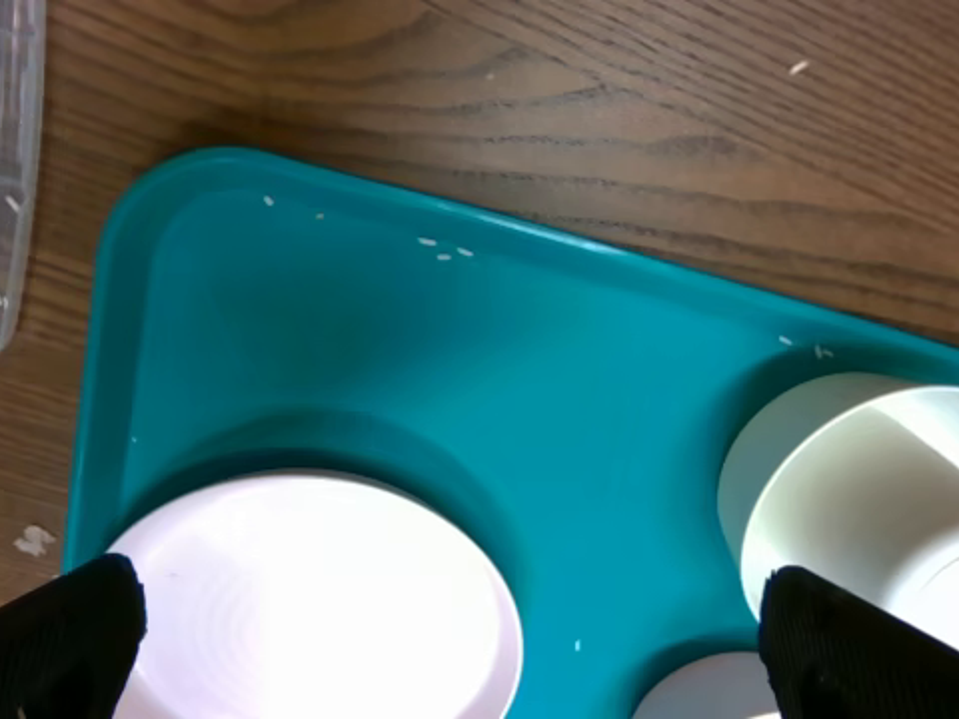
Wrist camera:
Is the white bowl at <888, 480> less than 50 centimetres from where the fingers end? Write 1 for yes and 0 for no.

1

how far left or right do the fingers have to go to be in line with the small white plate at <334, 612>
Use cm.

5 centimetres left

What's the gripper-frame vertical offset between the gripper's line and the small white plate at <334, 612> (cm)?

15 centimetres down

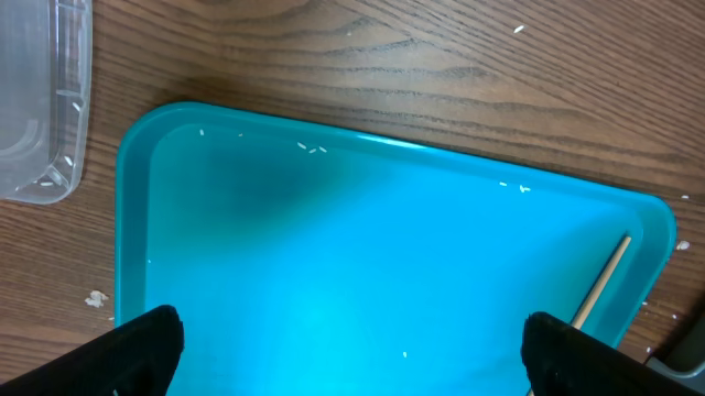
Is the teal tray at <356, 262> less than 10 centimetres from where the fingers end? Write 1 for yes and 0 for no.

0

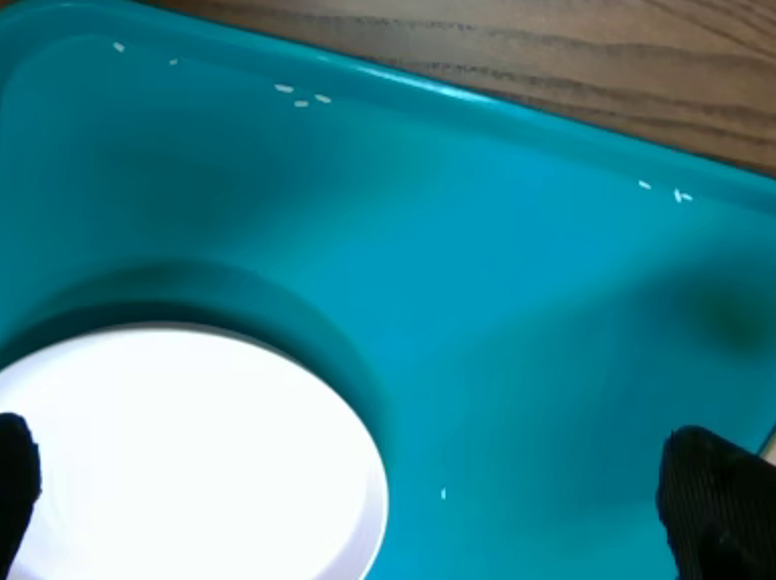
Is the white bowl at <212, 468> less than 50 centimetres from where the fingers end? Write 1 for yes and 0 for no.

1

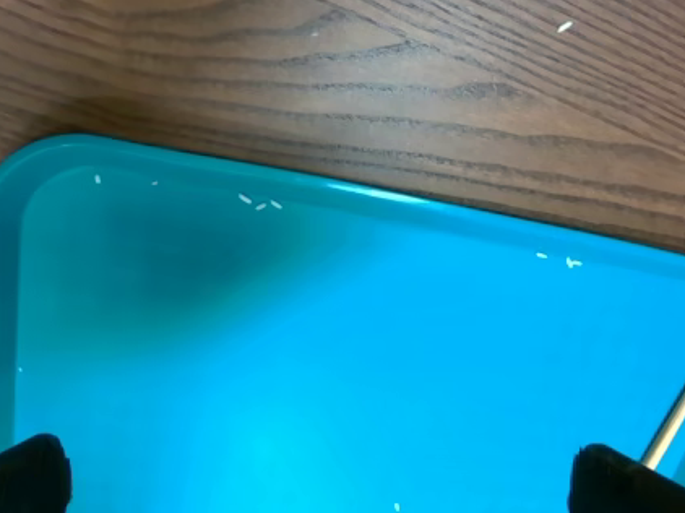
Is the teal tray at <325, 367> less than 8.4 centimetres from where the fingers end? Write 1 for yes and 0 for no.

0

